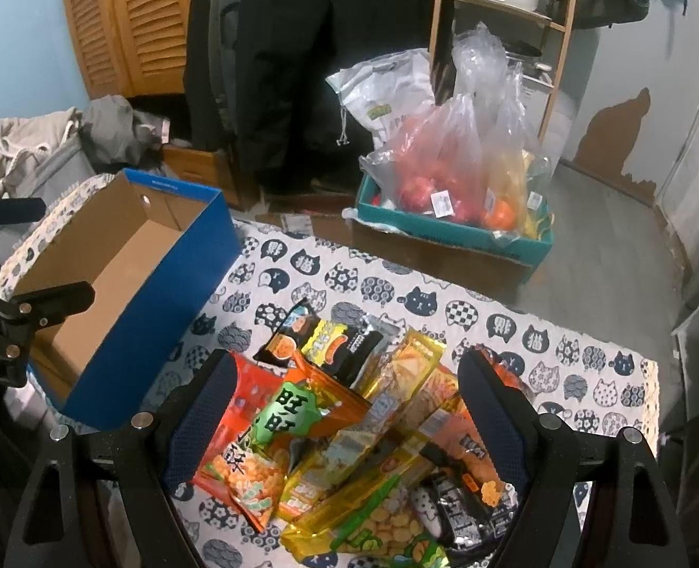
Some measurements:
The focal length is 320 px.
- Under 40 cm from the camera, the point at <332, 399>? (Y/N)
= Y
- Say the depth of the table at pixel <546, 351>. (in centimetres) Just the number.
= 34.4
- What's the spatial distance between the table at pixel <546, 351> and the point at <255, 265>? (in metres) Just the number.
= 0.389
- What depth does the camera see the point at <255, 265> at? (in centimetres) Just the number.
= 41.5
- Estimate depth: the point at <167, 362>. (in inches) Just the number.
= 13.5
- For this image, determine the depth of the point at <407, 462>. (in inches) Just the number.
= 10.2
